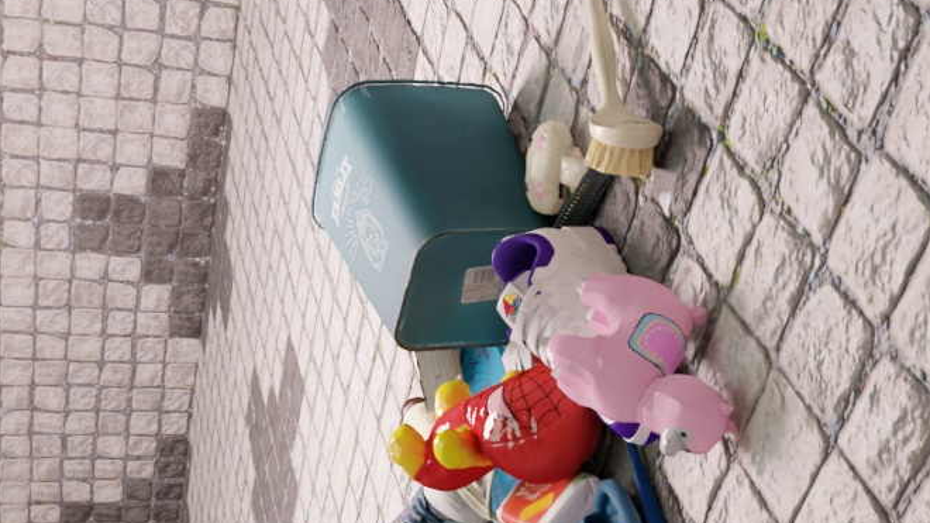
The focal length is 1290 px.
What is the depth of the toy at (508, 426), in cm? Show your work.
Edges: (389, 453), (596, 413)
Physical size across the view ≈ 19.0 cm
Size in pixels = √((596 - 389)² + (453 - 413)²) = 211 px
Depth = focal length · physical size / size in pixels = 1290 · 19.0 / 211 = 116.2 cm
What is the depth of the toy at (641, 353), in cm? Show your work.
Edges: (588, 278), (736, 432)
Physical size across the view ≈ 16.0 cm
Size in pixels = √((736 - 588)² + (432 - 278)²) = 214 px
Depth = focal length · physical size / size in pixels = 1290 · 16.0 / 214 = 96.4 cm
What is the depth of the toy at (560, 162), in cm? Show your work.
Edges: (553, 120), (553, 216)
Physical size across the view ≈ 9.0 cm
Size in pixels = 216 - 120 = 96 px
Depth = focal length · physical size / size in pixels = 1290 · 9.0 / 96 = 120.9 cm
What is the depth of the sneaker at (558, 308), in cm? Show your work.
Edges: (547, 228), (547, 364)
Physical size across the view ≈ 11.4 cm
Size in pixels = 364 - 228 = 136 px
Depth = focal length · physical size / size in pixels = 1290 · 11.4 / 136 = 108.1 cm
